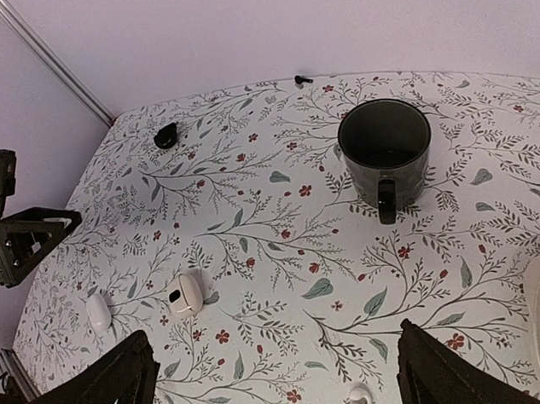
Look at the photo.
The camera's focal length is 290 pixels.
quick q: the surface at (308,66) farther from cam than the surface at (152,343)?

yes

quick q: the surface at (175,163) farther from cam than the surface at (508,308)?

yes

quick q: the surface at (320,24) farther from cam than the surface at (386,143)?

yes

